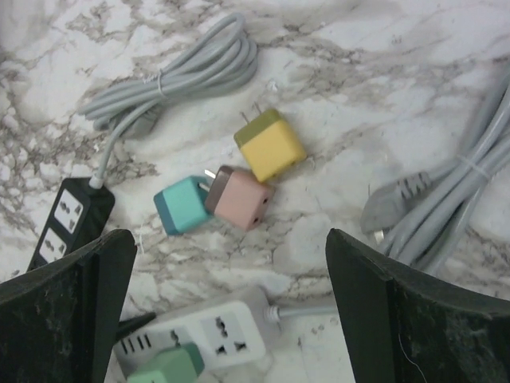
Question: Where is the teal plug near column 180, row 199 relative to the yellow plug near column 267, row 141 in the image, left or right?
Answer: left

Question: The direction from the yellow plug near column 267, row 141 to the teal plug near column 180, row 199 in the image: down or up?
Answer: down

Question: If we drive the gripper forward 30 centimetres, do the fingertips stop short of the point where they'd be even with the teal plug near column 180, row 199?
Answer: no

